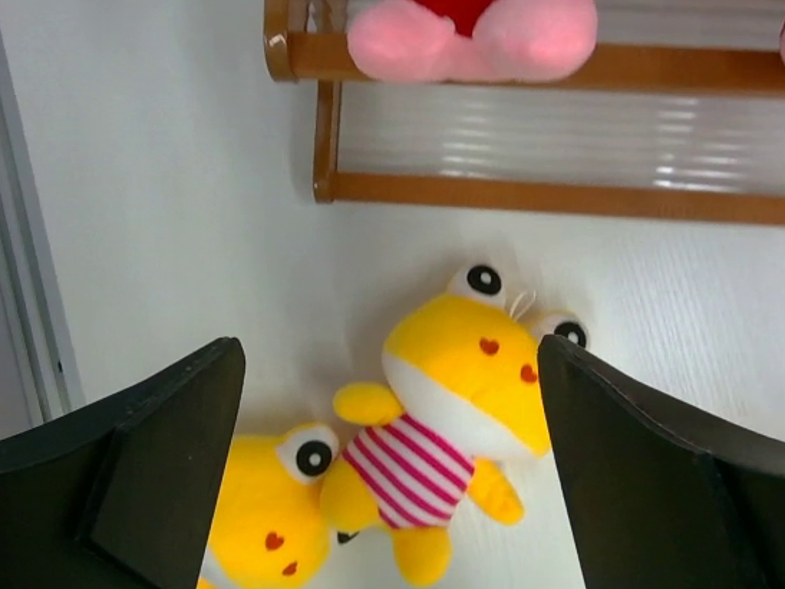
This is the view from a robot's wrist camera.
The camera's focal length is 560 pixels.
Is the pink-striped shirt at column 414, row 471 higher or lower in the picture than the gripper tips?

The pink-striped shirt at column 414, row 471 is lower in the picture.

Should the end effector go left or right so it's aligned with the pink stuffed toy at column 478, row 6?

The pink stuffed toy at column 478, row 6? right.

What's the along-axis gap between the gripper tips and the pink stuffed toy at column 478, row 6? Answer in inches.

Roughly 4.8 inches ahead of the tips.

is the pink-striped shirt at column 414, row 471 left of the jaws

No

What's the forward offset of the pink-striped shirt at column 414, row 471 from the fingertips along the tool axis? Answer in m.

0.050 metres along the approach axis.

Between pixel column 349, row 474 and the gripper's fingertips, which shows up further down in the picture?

In the picture, pixel column 349, row 474 appears further down.

